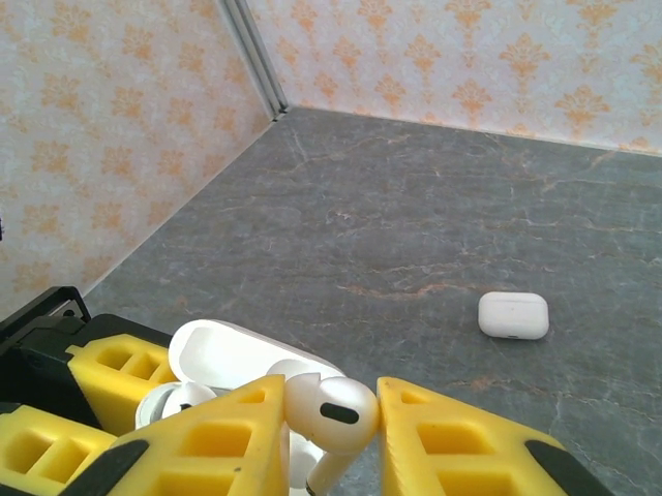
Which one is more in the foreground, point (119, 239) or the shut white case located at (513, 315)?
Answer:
The shut white case located at (513, 315)
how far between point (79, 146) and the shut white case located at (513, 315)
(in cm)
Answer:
64.7 cm
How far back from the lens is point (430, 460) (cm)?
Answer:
5.8 cm
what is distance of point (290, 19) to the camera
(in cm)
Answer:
69.2 cm
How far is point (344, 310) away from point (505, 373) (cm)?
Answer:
17.2 cm
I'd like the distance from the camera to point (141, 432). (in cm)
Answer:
6.6 cm
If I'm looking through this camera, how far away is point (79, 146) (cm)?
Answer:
61.6 cm
